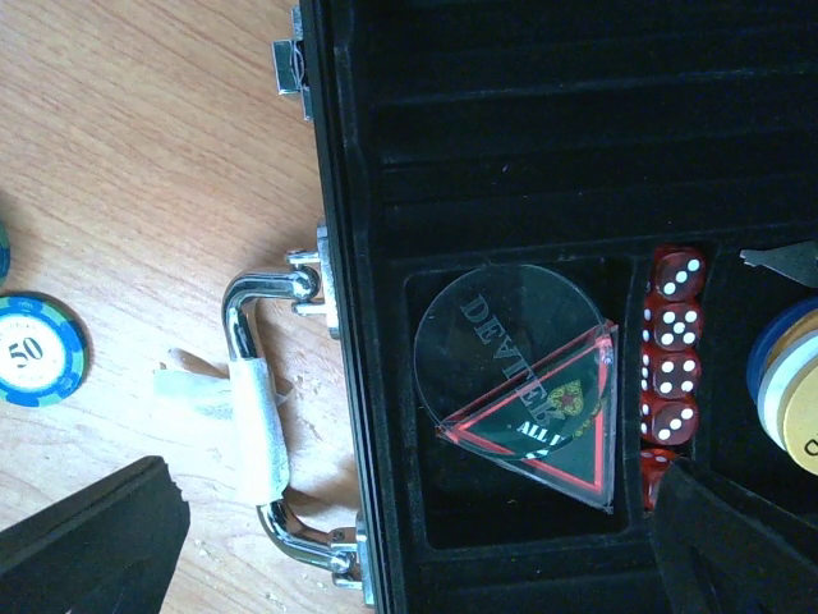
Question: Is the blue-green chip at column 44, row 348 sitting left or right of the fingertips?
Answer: left

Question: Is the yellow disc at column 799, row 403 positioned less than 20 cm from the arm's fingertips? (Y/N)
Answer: Y

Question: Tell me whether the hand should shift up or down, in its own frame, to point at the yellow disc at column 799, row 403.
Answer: down

